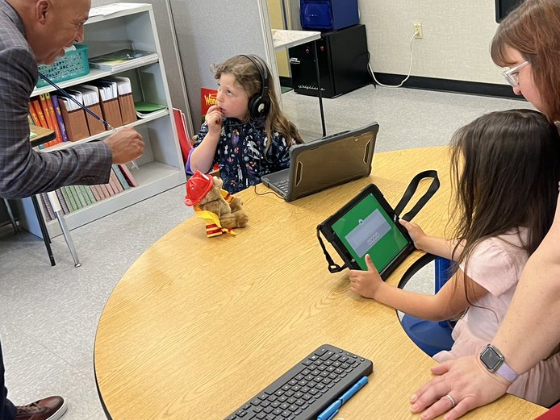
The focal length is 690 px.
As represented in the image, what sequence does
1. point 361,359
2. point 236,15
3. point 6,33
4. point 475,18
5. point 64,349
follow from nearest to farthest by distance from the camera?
point 361,359, point 6,33, point 64,349, point 236,15, point 475,18

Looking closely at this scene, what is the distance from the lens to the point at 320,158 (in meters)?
1.93

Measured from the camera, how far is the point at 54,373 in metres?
2.59

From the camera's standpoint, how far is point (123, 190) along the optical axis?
3.95 metres

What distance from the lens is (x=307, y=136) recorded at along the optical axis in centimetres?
452

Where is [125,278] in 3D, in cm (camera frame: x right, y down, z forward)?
(-38, 17, 174)

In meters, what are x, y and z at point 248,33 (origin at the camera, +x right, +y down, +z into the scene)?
(-0.17, -0.97, 3.75)

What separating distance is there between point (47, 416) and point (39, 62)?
3.81ft

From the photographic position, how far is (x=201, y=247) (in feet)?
6.02

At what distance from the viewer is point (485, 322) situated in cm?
140

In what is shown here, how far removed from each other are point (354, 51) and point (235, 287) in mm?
4024

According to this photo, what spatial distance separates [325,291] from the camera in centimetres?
153

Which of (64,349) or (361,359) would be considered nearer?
(361,359)

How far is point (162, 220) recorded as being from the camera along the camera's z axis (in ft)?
12.1

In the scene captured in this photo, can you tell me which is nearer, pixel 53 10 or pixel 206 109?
pixel 53 10

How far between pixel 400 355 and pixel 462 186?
36 centimetres

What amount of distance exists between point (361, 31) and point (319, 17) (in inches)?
14.8

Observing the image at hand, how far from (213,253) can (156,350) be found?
400mm

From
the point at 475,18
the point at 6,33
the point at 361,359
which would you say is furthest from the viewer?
the point at 475,18

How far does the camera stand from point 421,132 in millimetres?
4252

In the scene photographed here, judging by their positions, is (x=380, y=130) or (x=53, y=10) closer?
(x=53, y=10)

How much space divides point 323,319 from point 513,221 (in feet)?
1.41

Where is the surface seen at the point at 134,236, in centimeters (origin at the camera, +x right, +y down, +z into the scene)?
(-73, 13, 354)
